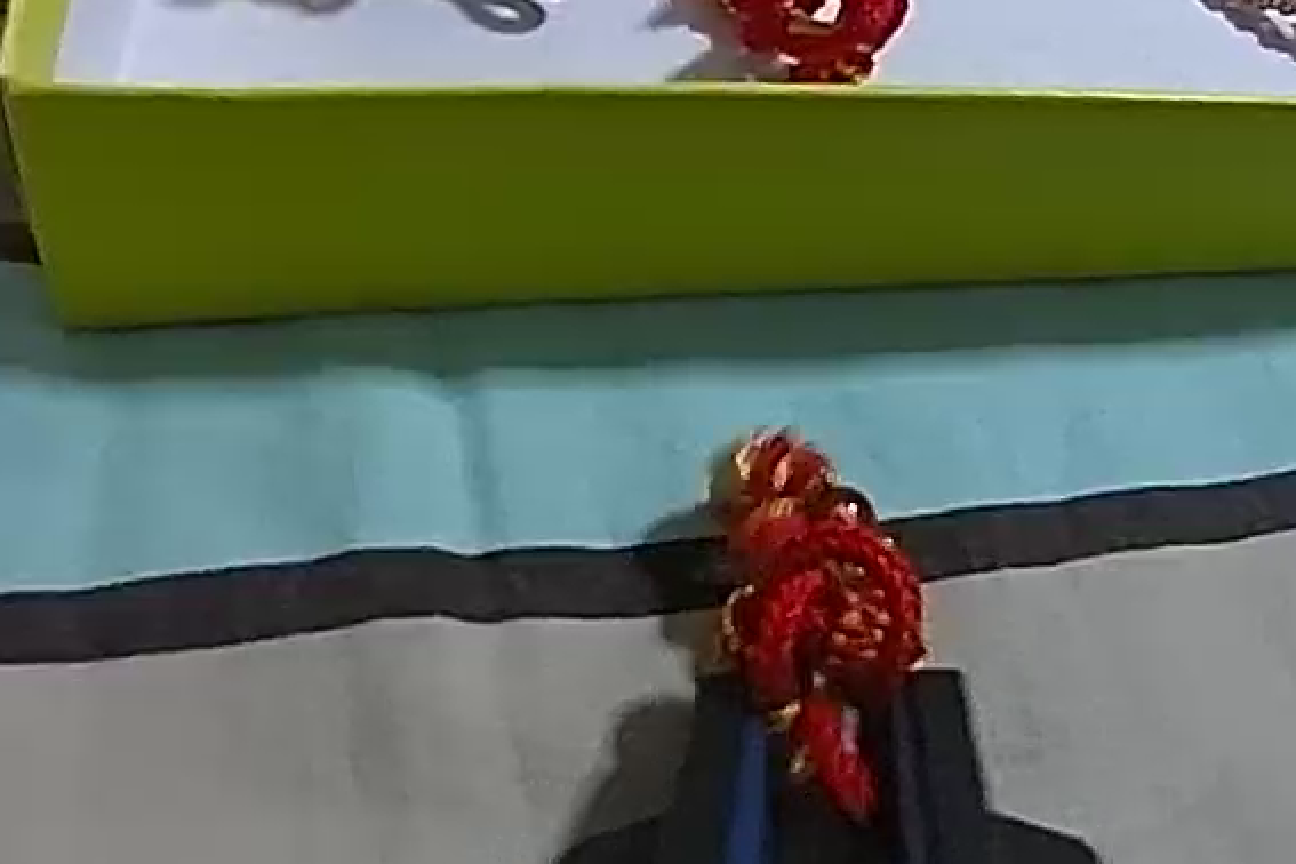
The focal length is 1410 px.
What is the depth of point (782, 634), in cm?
12.3
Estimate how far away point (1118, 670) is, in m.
0.141
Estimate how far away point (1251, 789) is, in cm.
13.4
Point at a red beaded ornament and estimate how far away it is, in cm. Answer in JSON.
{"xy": [821, 620], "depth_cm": 12.6}
